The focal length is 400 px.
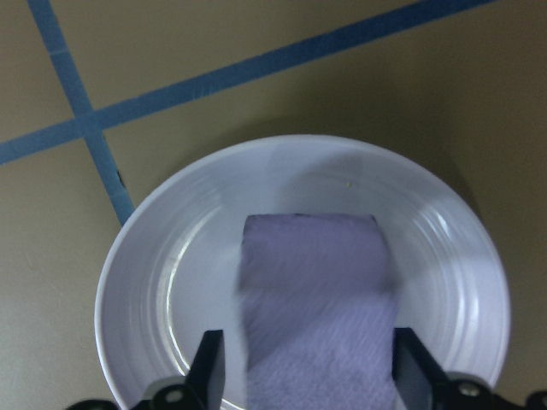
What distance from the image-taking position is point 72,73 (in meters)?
0.19

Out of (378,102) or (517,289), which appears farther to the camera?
(517,289)

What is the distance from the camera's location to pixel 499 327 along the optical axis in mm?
190

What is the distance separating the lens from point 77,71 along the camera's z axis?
0.623ft

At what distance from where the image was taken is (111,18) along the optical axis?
0.601ft

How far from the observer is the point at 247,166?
192mm

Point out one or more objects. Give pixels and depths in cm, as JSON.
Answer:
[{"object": "lavender plate", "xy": [163, 257], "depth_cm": 20.6}, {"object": "lavender block", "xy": [318, 308], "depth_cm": 15.1}]

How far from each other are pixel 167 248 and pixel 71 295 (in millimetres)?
69

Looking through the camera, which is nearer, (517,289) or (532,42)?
(532,42)

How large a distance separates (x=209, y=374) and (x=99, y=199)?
0.408 ft

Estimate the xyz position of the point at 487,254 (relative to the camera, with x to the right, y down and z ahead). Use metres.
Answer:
(0.098, 0.025, 0.185)

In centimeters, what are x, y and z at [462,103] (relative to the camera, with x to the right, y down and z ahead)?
(9.0, -4.8, 19.3)

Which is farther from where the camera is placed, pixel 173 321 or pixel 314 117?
pixel 173 321

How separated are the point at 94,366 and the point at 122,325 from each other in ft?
0.18

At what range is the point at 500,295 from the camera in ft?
0.61

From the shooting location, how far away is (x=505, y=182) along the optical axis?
20.4cm

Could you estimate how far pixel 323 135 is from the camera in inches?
7.77

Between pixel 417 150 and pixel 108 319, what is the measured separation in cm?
17.8
